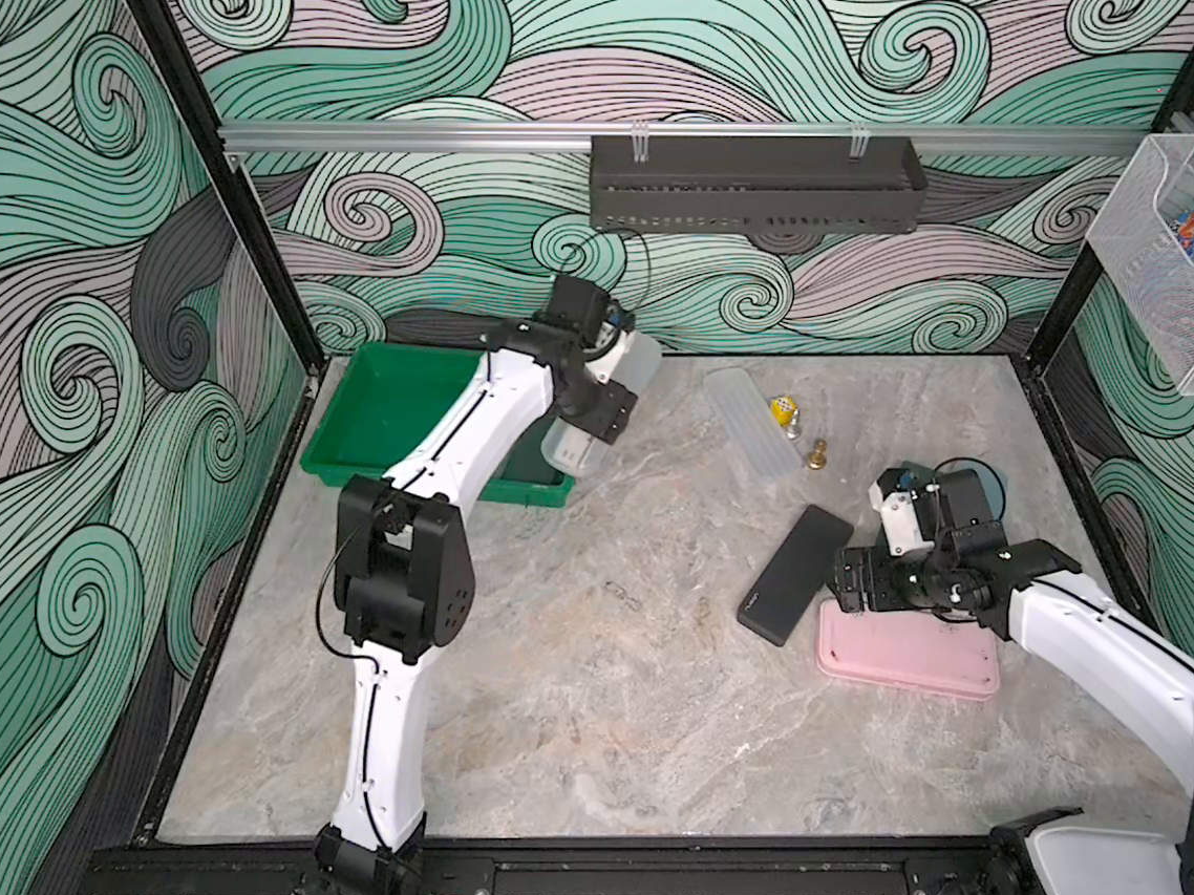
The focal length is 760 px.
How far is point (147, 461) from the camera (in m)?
0.865
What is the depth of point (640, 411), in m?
1.168
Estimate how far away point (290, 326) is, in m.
1.189
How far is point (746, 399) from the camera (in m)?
1.167
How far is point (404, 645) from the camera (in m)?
0.582
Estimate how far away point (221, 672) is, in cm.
90.5
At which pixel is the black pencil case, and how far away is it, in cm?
(774, 608), 92.6 cm
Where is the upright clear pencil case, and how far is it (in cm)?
(749, 420), 113.6 cm
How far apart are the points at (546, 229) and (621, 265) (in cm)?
12.6
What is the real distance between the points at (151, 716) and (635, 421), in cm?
70.8
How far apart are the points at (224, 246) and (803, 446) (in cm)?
85.1
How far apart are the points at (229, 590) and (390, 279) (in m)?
0.495
